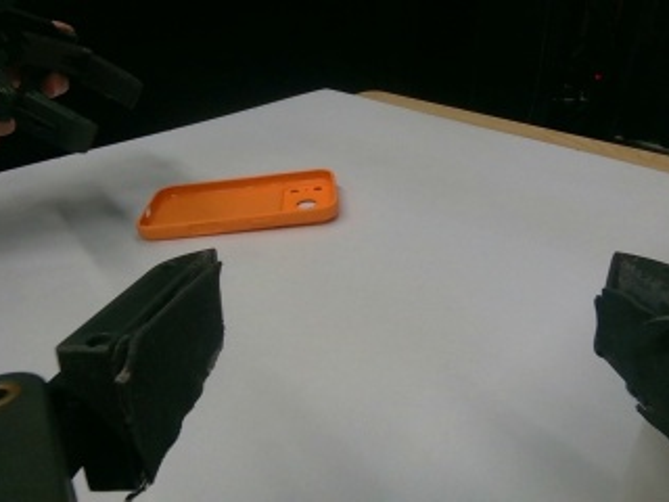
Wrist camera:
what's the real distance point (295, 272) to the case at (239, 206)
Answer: Estimated: 11.1cm.
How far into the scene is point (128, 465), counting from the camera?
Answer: It's about 6.7cm away.
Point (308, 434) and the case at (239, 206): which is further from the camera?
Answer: Looks like the case at (239, 206).
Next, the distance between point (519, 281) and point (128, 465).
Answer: 24.9cm
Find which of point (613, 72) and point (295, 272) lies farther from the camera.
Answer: It's point (613, 72).
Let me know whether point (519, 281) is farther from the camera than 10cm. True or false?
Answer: True.
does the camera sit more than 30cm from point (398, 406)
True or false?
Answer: False.
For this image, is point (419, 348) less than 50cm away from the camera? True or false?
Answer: True.
